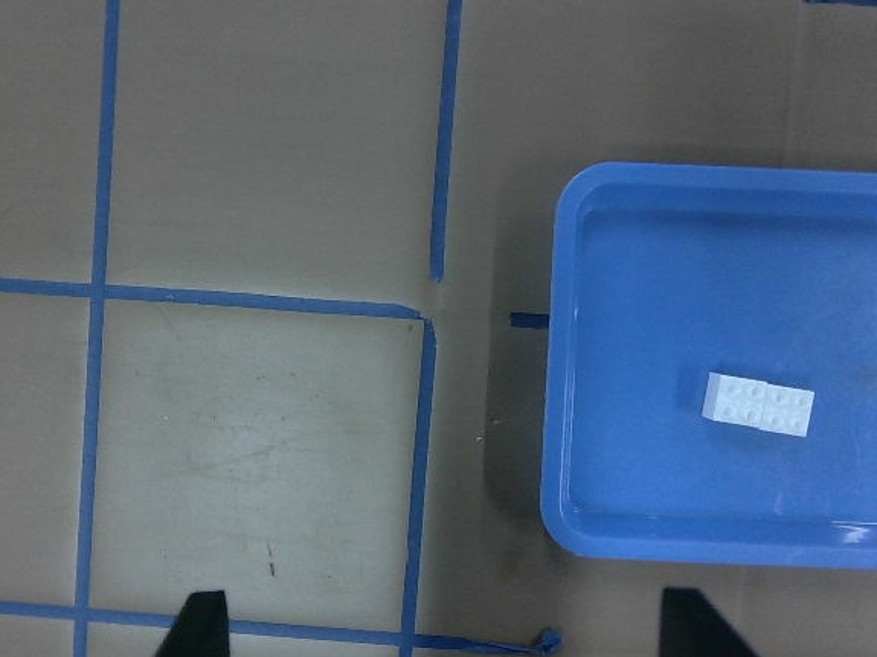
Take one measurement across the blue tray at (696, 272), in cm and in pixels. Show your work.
Actual span ≈ 26.3 cm
Opposite edges: (707, 562), (722, 169)
Span in the image = √((722 - 707)² + (562 - 169)²) = 393 px
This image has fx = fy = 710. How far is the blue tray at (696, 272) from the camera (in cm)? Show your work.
Depth = focal length × actual span / span in the image = 710 × 26.3 / 393 = 47.5 cm
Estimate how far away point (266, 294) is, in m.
0.51
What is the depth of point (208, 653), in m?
0.13
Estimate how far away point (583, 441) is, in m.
0.50
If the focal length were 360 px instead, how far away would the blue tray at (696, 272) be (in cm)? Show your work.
Depth = focal length × actual span / span in the image = 360 × 26.3 / 393 = 24.1 cm
